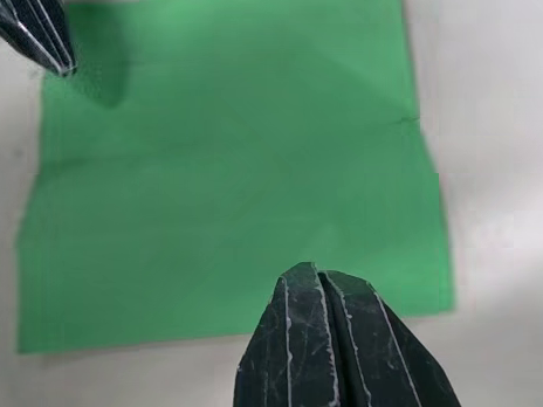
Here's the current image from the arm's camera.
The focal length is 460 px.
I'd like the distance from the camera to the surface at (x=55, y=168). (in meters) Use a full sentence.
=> The surface at (x=55, y=168) appears at a camera distance of 0.179 m.
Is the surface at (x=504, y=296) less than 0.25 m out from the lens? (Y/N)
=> Y
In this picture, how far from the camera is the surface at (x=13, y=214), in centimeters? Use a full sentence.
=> The distance between the lens and the surface at (x=13, y=214) is 17.6 cm.
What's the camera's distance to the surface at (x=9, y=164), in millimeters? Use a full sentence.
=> Looking through the camera, the surface at (x=9, y=164) is about 185 mm away.
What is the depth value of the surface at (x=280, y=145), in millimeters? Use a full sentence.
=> The surface at (x=280, y=145) appears at a camera distance of 169 mm.
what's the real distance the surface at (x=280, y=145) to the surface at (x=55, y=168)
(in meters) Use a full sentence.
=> A straight line from the surface at (x=280, y=145) to the surface at (x=55, y=168) would be 0.087 m long.
